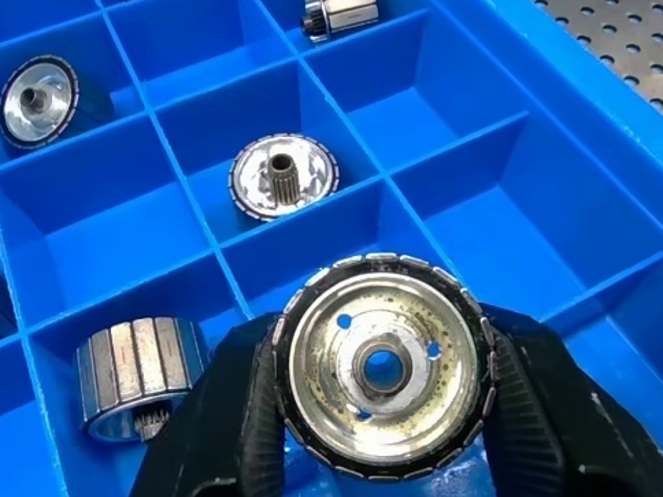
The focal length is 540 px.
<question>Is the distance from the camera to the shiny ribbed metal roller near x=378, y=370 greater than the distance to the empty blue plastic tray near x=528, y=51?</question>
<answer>no</answer>
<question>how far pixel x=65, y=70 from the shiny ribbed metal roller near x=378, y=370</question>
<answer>Somewhere around 161 millimetres.</answer>
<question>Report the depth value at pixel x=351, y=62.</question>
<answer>194 millimetres, roughly.</answer>
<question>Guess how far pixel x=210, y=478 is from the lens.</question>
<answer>That's 64 millimetres.</answer>
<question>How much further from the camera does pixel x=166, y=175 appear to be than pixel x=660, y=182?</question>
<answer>66 millimetres, approximately.</answer>
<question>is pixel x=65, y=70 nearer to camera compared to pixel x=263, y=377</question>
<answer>no</answer>
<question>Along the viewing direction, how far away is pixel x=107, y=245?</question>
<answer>190 millimetres or so.</answer>
